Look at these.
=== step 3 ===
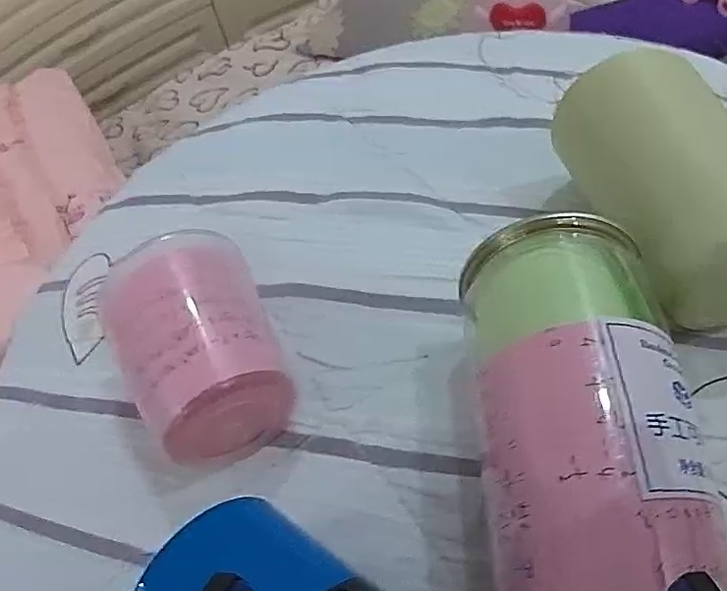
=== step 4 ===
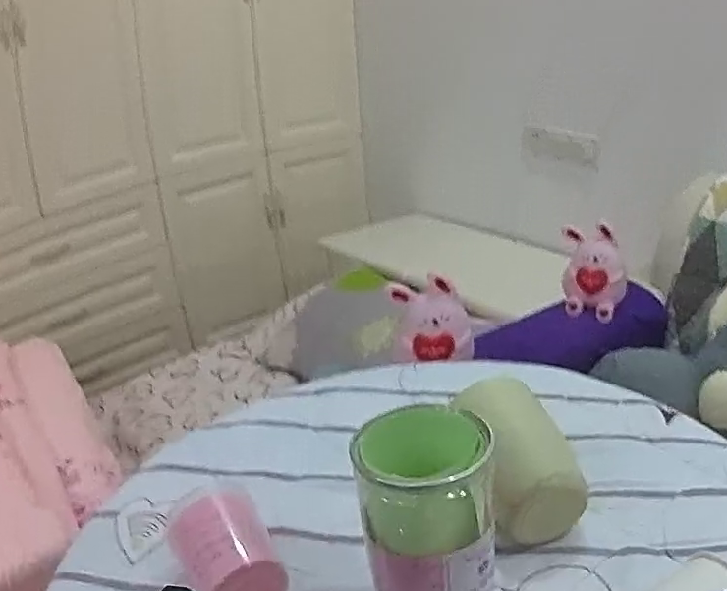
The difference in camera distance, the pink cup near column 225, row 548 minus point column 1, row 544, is -0.351 meters.
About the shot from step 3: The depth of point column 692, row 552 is 0.114 meters.
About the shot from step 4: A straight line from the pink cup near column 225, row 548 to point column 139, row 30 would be 1.847 meters long.
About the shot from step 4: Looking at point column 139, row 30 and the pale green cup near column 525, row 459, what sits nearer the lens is the pale green cup near column 525, row 459.
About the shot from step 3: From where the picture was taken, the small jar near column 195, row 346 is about 0.196 meters away.
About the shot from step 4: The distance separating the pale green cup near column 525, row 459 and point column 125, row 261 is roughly 1.812 meters.
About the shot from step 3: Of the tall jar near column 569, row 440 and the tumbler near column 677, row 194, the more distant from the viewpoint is the tumbler.
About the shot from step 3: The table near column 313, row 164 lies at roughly 0.324 meters from the camera.
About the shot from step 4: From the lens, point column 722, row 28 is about 1.010 meters away.
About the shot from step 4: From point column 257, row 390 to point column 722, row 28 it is 1.326 meters.
